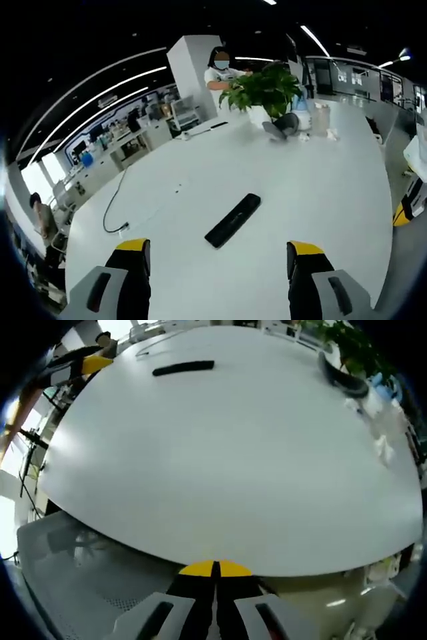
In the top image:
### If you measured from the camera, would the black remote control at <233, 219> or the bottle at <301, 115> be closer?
black remote control

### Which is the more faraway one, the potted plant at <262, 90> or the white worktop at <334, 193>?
potted plant

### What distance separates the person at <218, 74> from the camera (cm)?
115.8

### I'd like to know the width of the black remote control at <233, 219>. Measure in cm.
4.0

